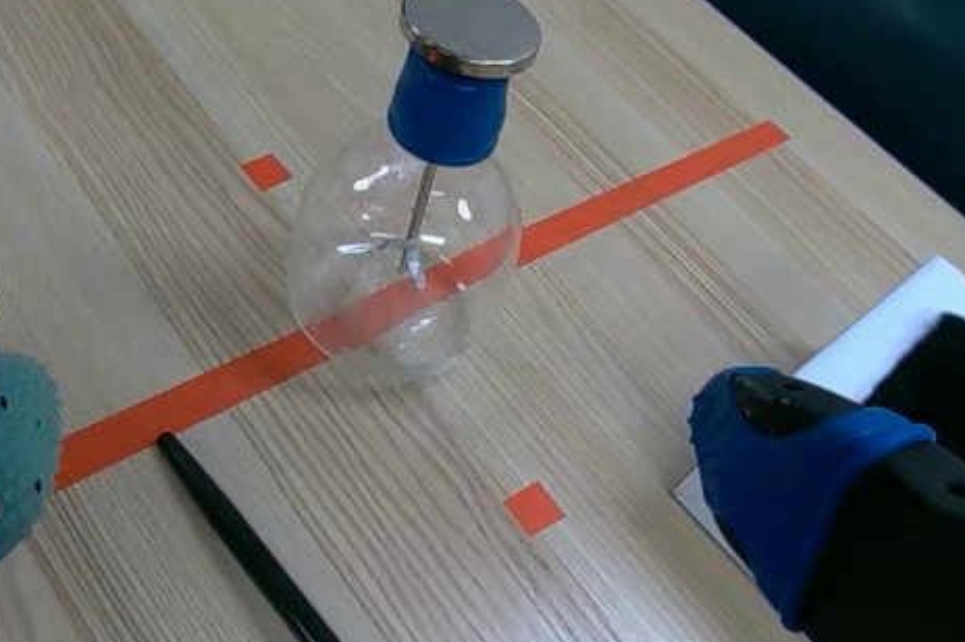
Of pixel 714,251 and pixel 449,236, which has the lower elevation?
pixel 714,251
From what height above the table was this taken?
~30.6 cm
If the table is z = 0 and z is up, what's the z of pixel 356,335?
~3.6 cm
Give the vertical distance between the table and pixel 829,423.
~24.0 cm
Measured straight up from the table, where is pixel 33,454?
~20.1 cm
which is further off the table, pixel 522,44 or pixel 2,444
pixel 2,444
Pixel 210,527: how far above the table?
~0.0 cm
